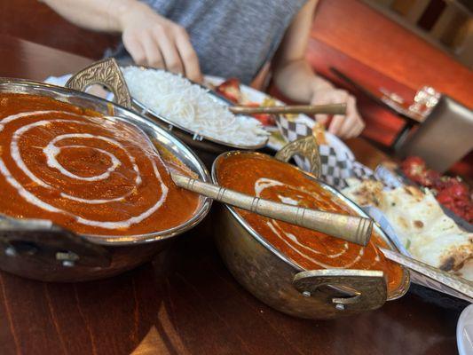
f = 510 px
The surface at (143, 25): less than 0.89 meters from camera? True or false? True
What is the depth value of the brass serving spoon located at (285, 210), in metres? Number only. 0.297
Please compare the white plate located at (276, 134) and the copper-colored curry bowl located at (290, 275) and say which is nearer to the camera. copper-colored curry bowl
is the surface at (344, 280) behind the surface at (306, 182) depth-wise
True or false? False
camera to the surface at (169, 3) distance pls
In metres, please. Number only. 0.672
